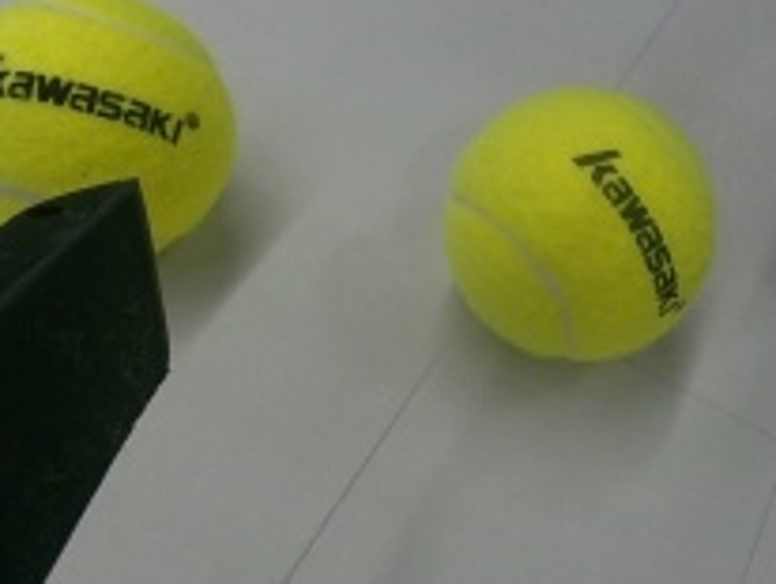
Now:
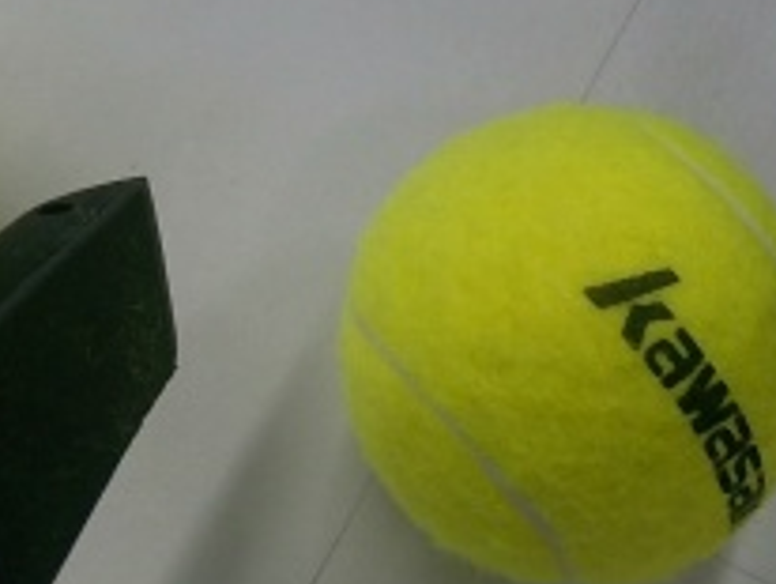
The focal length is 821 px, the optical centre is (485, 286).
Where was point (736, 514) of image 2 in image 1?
[660, 294]
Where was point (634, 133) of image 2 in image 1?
[604, 95]
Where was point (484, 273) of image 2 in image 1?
[522, 154]
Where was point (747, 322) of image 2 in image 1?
[657, 179]
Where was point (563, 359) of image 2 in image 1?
[561, 191]
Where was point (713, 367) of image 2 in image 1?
[639, 198]
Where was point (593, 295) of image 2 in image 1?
[576, 161]
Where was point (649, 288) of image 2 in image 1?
[605, 158]
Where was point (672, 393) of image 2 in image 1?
[617, 209]
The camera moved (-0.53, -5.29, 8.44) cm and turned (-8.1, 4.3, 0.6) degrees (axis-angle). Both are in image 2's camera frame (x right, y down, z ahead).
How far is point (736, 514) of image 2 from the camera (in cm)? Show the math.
In image 1: (660, 294)
Lens distortion: small
Corrected for the turn = (660, 294) rotated by (8.1, -4.3, -0.6) degrees = (597, 176)
Parallax in y = 176 - 514 = -338 px
Pixels from centre = 176 - 286 = -110 px
Depth = (focal length * move down - pixels from centre * move ahead) / parallax = (821 * (-5.29) - (-110) * 8.44) / (-338) = (-4343.09 - (-928.4)) / (-338) = -3414.69 / (-338) = 10.1 cm
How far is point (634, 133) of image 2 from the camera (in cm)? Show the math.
In image 1: (604, 95)
Lens distortion: small
Corrected for the turn = (604, 95) rotated by (8.1, -4.3, -0.6) degrees = (543, -31)
Parallax in y = -31 - 133 = -164 px
Pixels from centre = -31 - 286 = -317 px
Depth = (focal length * move down - pixels from centre * move ahead) / parallax = (821 * (-5.29) - (-317) * 8.44) / (-164) = (-4343.09 - (-2675.48)) / (-164) = -1667.61 / (-164) = 10.2 cm
